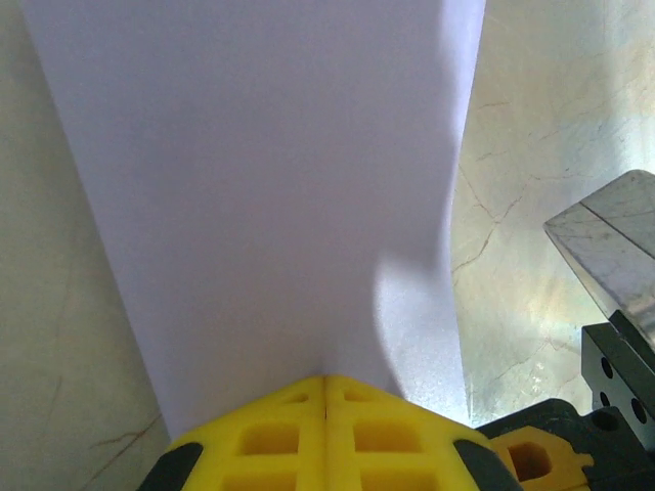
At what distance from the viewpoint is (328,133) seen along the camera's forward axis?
8.9 cm

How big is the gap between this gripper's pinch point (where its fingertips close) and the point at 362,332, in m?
0.019

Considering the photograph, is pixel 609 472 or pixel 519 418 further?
pixel 519 418

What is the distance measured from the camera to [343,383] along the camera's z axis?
85 mm

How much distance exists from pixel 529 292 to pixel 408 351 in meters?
0.096

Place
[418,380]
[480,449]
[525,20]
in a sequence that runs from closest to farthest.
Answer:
[480,449] < [418,380] < [525,20]

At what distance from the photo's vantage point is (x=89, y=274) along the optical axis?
0.064 meters

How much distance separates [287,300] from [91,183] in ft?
0.141

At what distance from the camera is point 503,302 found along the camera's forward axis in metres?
0.163

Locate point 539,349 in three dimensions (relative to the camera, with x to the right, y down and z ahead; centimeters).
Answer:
(10.6, 5.0, 19.4)

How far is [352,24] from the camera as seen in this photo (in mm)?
92

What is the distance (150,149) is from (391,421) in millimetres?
63

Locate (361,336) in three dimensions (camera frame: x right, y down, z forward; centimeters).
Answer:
(1.0, 2.2, 10.1)

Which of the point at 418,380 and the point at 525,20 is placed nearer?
the point at 418,380

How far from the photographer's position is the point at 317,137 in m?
0.088

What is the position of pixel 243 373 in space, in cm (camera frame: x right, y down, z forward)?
(-1.6, 2.6, 8.2)

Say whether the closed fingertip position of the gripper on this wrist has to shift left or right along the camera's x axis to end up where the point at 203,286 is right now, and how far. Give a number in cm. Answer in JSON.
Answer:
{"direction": "left", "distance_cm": 2.3}

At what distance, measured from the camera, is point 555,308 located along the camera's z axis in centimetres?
20.3

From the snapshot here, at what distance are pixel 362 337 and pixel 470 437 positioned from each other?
0.041 m

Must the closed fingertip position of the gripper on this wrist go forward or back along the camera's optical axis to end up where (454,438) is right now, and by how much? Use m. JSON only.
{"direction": "back", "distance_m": 0.029}

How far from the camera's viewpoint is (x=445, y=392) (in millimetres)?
128

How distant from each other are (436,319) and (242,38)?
9.1cm

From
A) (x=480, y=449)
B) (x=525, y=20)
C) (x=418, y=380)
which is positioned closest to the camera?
(x=480, y=449)

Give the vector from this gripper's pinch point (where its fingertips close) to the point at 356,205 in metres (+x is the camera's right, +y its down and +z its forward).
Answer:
(0.008, -0.045, 0.004)

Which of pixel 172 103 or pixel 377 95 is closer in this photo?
pixel 172 103

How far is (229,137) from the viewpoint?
7.5 centimetres

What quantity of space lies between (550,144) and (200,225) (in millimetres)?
171
